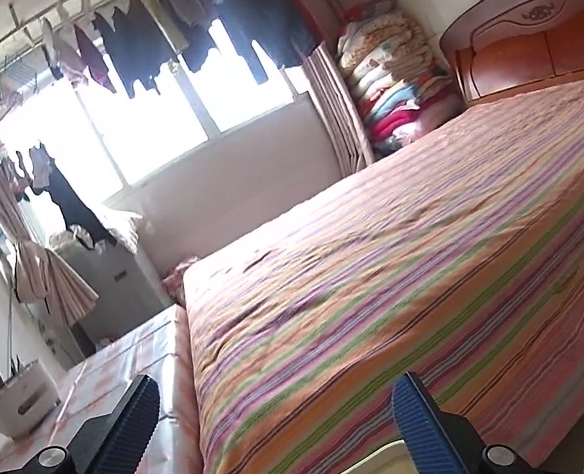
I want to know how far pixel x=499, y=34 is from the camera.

5.6 ft

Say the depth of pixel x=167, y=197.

8.8 ft

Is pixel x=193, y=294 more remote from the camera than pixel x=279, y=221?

No

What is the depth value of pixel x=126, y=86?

7.4 ft

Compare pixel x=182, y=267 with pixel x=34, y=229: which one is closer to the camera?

Pixel x=34, y=229

